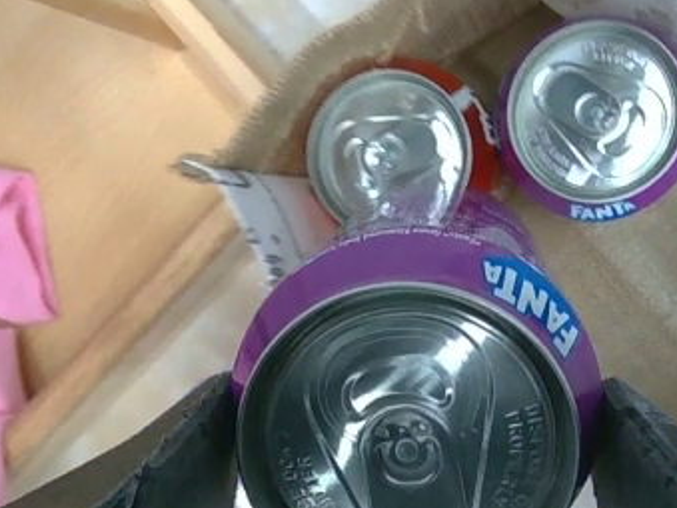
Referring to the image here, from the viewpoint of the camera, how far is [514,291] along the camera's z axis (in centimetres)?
11.9

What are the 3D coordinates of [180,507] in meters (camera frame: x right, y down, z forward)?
(-0.021, 0.034, 0.106)

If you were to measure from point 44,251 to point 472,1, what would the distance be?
0.886ft

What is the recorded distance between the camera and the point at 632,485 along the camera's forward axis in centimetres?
11.1

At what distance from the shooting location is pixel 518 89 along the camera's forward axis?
0.239 meters

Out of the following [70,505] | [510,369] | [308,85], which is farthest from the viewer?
[308,85]

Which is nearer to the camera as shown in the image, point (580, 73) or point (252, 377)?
point (252, 377)

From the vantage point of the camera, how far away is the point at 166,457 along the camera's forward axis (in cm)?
10.4

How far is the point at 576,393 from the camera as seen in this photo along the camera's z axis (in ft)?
0.387

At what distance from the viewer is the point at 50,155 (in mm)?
423

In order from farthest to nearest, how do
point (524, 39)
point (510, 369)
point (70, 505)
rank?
point (524, 39), point (510, 369), point (70, 505)

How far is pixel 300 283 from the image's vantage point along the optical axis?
125mm

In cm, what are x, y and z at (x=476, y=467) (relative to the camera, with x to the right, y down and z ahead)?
(2.2, 3.3, 11.9)

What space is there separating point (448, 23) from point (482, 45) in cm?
9.5

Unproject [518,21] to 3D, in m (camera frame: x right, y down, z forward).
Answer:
(0.080, -0.103, 0.344)

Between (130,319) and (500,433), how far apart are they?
0.269m

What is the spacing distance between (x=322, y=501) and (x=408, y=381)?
25mm

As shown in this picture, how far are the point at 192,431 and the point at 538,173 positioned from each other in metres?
0.159

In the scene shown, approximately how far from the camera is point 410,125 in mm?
249

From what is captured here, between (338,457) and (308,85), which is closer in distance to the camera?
(338,457)

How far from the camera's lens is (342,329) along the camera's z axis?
4.67 inches

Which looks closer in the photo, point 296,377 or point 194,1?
point 296,377

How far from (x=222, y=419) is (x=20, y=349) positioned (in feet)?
1.110
